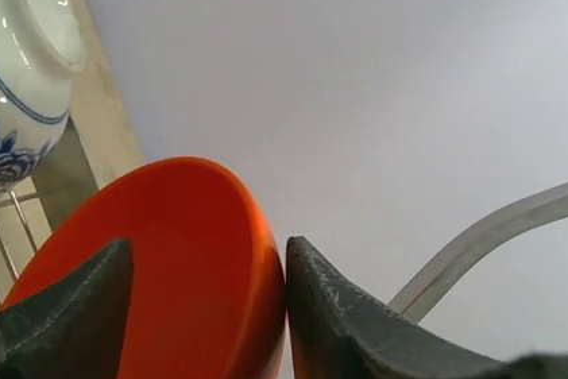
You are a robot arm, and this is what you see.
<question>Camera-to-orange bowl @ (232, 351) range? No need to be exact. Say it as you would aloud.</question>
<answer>Eleven centimetres</answer>
